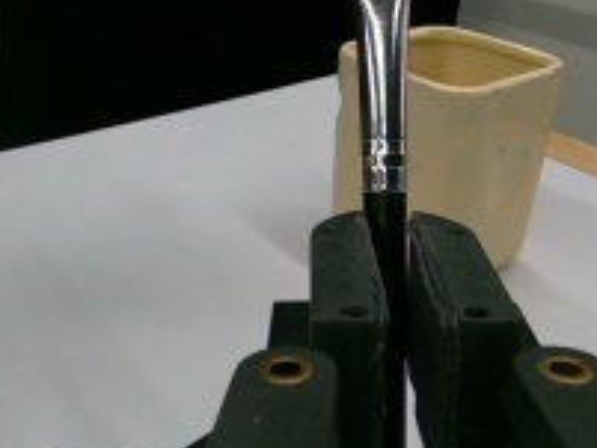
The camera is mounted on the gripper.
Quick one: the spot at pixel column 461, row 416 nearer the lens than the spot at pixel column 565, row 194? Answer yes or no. Yes.
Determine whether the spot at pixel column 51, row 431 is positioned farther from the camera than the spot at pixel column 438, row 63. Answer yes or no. No.
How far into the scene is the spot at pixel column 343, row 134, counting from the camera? 30.6 cm.
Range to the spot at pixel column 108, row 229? 36.3 cm.
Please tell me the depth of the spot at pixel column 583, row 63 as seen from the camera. 145.7 cm.
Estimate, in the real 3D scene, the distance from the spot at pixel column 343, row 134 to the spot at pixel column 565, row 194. 18.2 cm.
